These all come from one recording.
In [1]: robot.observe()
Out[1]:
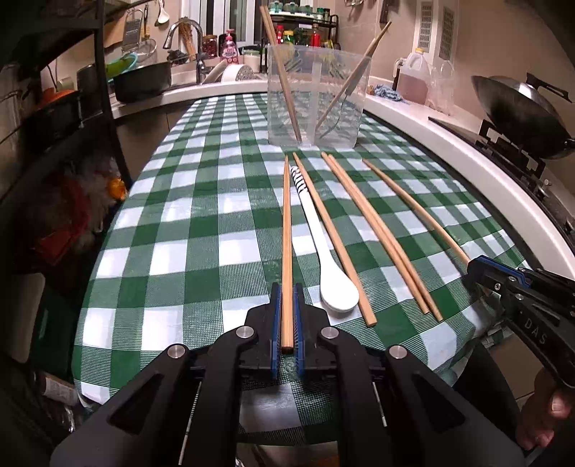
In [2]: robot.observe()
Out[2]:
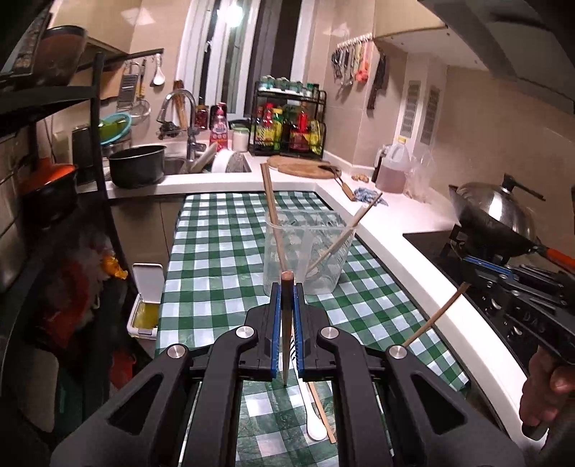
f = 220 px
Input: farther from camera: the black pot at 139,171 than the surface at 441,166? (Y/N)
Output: N
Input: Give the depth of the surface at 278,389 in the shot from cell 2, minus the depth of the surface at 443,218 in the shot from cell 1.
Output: 1.4in
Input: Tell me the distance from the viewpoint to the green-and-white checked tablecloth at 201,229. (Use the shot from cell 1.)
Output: 7.0in
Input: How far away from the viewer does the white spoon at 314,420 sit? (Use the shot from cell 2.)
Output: 7.9in
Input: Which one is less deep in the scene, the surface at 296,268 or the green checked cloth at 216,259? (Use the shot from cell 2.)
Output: the surface at 296,268
